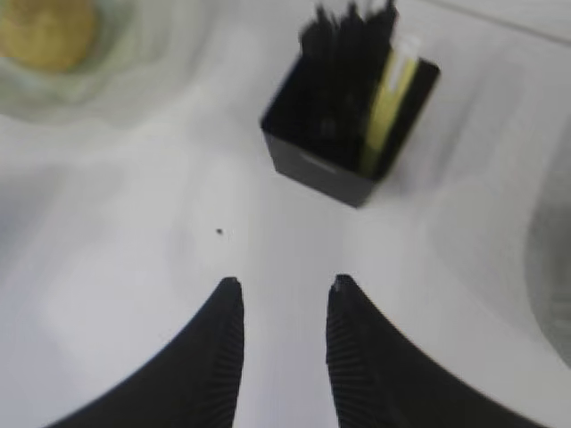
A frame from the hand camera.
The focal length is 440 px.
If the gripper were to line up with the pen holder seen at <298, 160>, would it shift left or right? right
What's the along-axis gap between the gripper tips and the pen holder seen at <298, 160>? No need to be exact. approximately 147 mm
